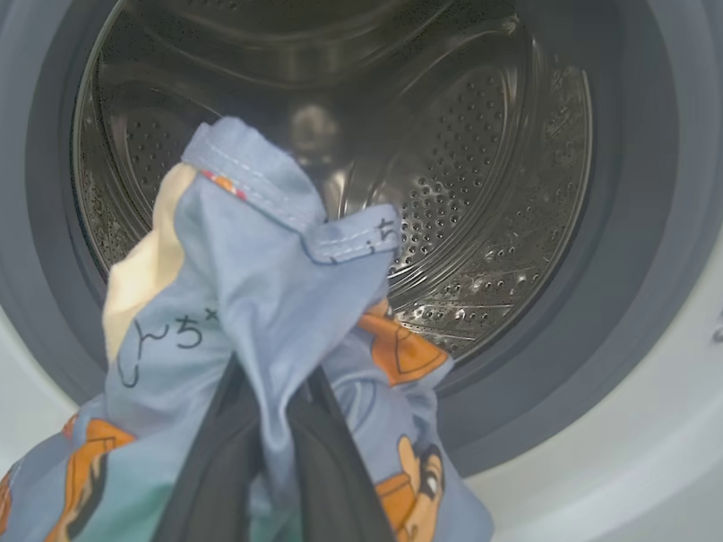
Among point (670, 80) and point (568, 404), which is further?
point (568, 404)

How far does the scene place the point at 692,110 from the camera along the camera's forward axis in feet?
0.60

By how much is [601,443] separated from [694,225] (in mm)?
130

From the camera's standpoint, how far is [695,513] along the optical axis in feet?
0.97

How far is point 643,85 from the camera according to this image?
194 millimetres

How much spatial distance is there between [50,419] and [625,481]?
315 mm

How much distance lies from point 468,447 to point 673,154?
170 millimetres

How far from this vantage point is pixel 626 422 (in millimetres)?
263

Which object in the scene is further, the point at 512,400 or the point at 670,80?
the point at 512,400

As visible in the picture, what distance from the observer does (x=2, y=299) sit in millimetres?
167

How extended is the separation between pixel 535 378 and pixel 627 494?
9.5cm

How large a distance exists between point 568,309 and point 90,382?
251mm

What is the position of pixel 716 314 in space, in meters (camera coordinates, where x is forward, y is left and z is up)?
(0.236, -0.167, -0.021)

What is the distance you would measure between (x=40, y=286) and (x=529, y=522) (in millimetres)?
305

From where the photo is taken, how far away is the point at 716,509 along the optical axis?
29.7cm

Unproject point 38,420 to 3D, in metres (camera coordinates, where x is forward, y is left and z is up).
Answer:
(0.190, 0.154, -0.073)

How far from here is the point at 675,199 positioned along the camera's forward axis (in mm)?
202

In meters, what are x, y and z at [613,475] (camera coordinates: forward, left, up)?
(0.278, -0.142, -0.117)

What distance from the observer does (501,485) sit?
0.903 feet

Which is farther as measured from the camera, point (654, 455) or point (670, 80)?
point (654, 455)

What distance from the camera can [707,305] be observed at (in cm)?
23.2
